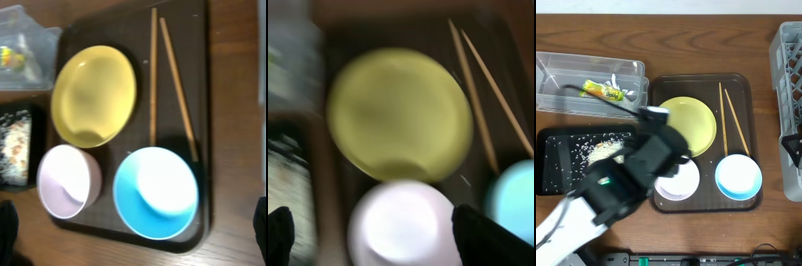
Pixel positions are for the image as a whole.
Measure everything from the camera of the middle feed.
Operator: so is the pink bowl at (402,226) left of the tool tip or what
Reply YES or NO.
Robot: NO
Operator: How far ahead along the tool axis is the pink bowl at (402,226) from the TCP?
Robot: 14.4 cm
